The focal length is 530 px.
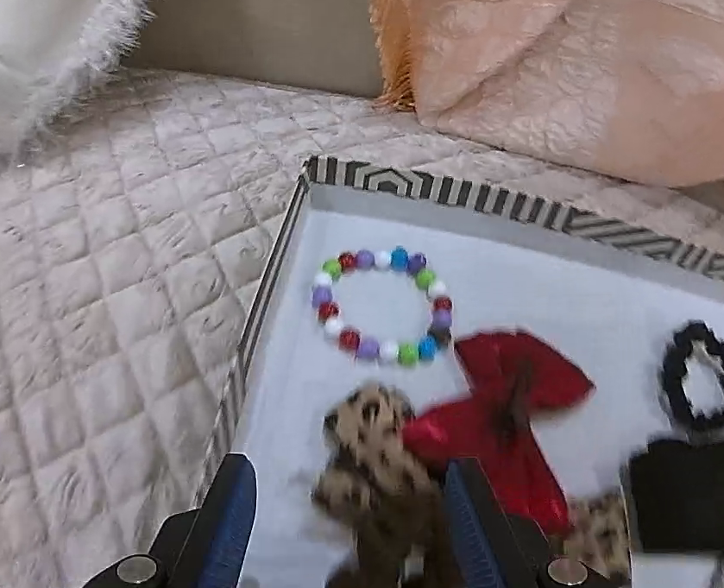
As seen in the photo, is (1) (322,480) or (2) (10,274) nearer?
(1) (322,480)

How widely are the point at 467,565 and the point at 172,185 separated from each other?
286mm

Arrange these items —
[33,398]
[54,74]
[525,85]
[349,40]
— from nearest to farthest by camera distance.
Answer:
[33,398]
[54,74]
[525,85]
[349,40]

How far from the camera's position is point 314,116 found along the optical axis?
0.38 m

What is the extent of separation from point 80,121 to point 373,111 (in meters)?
0.22

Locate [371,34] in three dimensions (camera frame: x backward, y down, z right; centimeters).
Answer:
(-37.8, -20.1, 0.8)

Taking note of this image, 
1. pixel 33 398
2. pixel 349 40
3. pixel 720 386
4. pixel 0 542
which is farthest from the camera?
pixel 349 40

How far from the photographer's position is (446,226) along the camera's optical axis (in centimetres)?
29.6

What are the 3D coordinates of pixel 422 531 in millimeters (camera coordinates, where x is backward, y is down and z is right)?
(-153, 73, 19)

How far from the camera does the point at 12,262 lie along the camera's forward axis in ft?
0.86

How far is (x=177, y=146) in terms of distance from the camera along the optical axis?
33.8 centimetres

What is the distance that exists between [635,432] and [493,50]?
25.2cm

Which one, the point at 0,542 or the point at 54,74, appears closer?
the point at 0,542

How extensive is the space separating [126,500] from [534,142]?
0.34 m

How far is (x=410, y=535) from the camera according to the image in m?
0.15

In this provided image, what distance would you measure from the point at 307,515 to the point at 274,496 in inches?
0.60

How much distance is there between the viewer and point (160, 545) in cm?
8.1

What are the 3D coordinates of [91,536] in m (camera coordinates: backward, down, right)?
(-0.181, 0.097, -0.111)

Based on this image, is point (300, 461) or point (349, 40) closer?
point (300, 461)

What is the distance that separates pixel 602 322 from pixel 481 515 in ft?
0.70

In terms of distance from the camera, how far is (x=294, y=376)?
0.765 ft

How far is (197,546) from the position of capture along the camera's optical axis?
3.15 inches

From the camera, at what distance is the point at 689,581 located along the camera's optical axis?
0.610ft
